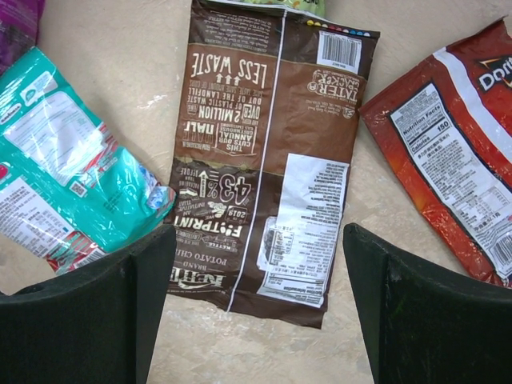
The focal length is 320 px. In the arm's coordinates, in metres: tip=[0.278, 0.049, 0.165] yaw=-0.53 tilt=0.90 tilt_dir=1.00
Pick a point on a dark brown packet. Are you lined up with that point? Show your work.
Dark brown packet: pixel (225, 214)
Spot straight below the gripper: (253, 214)
Error right in the picture ~ -0.026 m
Error up in the picture ~ 0.001 m
Picture right, in the arm's axes = (cos(yaw), sin(yaw)) = (cos(-0.53), sin(-0.53)) = (0.863, -0.506)
Picture up, in the arm's axes = (-sin(yaw), cos(yaw)) = (0.506, 0.863)
Move = error right * picture right + error up * picture up = -0.026 * (0.863, -0.506) + 0.001 * (0.506, 0.863) = (-0.022, 0.014) m
Target = tip + move = (0.278, 0.049) + (-0.022, 0.014) = (0.256, 0.063) m
Length of the move = sqrt((-0.022)**2 + 0.014**2) = 0.026 m
Lined up (within 0.02 m)? 0.026 >= 0.02, so no
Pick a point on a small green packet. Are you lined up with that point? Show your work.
Small green packet: pixel (78, 199)
Spot straight below the gripper: (253, 214)
Error right in the picture ~ -0.147 m
Error up in the picture ~ 0.015 m
Picture right, in the arm's axes = (cos(yaw), sin(yaw)) = (cos(-0.53), sin(-0.53)) = (0.863, -0.506)
Picture up, in the arm's axes = (-sin(yaw), cos(yaw)) = (0.506, 0.863)
Move = error right * picture right + error up * picture up = -0.147 * (0.863, -0.506) + 0.015 * (0.506, 0.863) = (-0.119, 0.087) m
Target = tip + move = (0.278, 0.049) + (-0.119, 0.087) = (0.159, 0.136) m
Length of the move = sqrt((-0.119)**2 + 0.087**2) = 0.147 m
Lined up (within 0.02 m)? 0.147 >= 0.02, so no
